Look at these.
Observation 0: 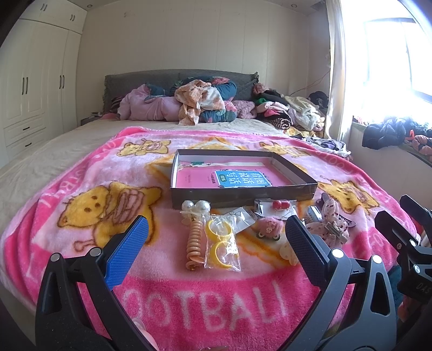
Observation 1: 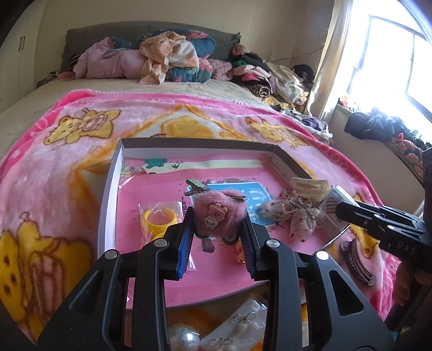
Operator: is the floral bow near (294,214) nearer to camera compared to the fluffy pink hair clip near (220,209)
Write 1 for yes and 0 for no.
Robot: 0
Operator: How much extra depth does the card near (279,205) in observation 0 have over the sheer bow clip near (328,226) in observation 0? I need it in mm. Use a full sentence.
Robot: Seen from the camera, the card near (279,205) in observation 0 lies further off than the sheer bow clip near (328,226) in observation 0 by about 71 mm.
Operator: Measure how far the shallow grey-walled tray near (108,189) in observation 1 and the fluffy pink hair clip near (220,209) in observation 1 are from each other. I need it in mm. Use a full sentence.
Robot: The estimated distance from the fluffy pink hair clip near (220,209) in observation 1 to the shallow grey-walled tray near (108,189) in observation 1 is 130 mm.
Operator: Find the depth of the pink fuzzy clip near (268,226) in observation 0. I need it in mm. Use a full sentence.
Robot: In camera coordinates, the pink fuzzy clip near (268,226) in observation 0 has a depth of 224 mm.
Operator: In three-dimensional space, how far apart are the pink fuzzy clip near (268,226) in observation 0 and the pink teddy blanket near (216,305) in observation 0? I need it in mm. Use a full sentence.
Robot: The 3D distance between the pink fuzzy clip near (268,226) in observation 0 and the pink teddy blanket near (216,305) in observation 0 comes to 134 mm.
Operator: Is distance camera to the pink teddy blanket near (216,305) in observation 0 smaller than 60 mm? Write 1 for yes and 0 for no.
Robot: 0
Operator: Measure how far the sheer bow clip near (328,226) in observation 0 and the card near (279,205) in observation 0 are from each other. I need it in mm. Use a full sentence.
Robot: The distance of the sheer bow clip near (328,226) in observation 0 from the card near (279,205) in observation 0 is about 95 mm.
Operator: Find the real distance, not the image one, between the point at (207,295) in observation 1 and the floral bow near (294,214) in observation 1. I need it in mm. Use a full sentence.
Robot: Between the point at (207,295) in observation 1 and the floral bow near (294,214) in observation 1, the distance is 149 mm.
